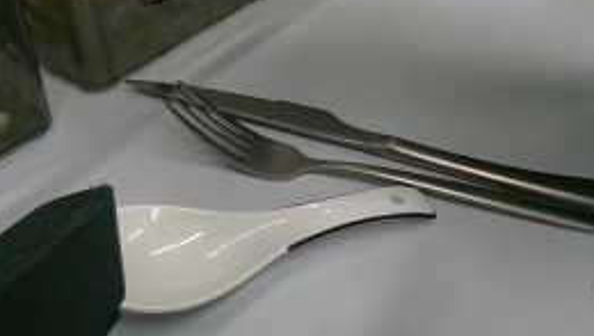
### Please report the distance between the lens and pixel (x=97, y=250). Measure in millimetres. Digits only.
80

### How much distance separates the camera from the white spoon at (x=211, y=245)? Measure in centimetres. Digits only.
17.4

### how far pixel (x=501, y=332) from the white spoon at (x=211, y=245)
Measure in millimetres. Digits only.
105

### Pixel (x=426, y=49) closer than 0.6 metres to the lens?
Yes

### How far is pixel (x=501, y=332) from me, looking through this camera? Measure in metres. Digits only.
0.167

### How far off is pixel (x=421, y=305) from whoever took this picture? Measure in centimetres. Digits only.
17.1

